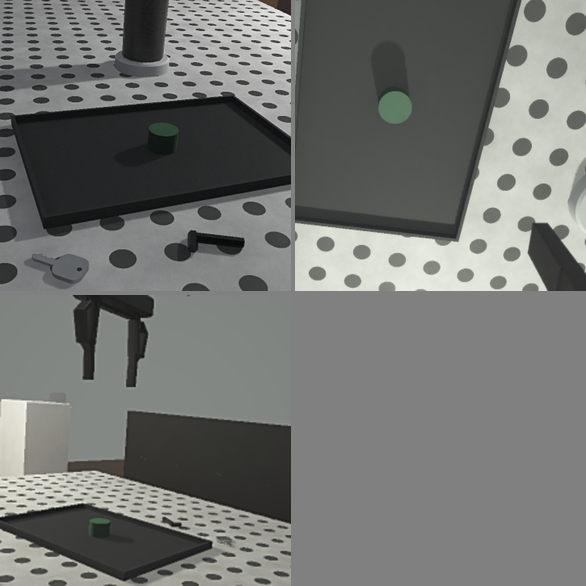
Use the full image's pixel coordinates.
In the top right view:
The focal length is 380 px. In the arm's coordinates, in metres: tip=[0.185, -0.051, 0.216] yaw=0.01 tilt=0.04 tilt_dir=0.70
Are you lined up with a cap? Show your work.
Cap: at (394, 105)
Spot straight below the gripper: (389, 107)
Error right in the picture ~ 0.006 m
Error up in the picture ~ 0.001 m
Picture right, in the arm's axes = (cos(yaw), sin(yaw)) = (cos(0.01), sin(0.01)) = (1.000, 0.010)
Picture up, in the arm's axes = (-sin(yaw), cos(yaw)) = (-0.010, 1.000)
Move = error right * picture right + error up * picture up = 0.006 * (1.000, 0.010) + 0.001 * (-0.010, 1.000) = (0.006, 0.001) m
Target = tip + move = (0.185, -0.051) + (0.006, 0.001) = (0.191, -0.050) m
Length of the move = sqrt(0.006**2 + 0.001**2) = 0.006 m
Lined up (within 0.02 m)? 0.006 < 0.02, so yes
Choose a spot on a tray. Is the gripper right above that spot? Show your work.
Tray: at (377, 155)
Spot straight below the gripper: (389, 107)
Error right in the picture ~ -0.013 m
Error up in the picture ~ -0.062 m
Picture right, in the arm's axes = (cos(yaw), sin(yaw)) = (cos(0.01), sin(0.01)) = (1.000, 0.010)
Picture up, in the arm's axes = (-sin(yaw), cos(yaw)) = (-0.010, 1.000)
Move = error right * picture right + error up * picture up = -0.013 * (1.000, 0.010) + (-0.062) * (-0.010, 1.000) = (-0.012, -0.062) m
Target = tip + move = (0.185, -0.051) + (-0.012, -0.062) = (0.173, -0.113) m
Length of the move = sqrt((-0.012)**2 + (-0.062)**2) = 0.063 m
Lined up (within 0.02 m)? 0.063 >= 0.02, so no
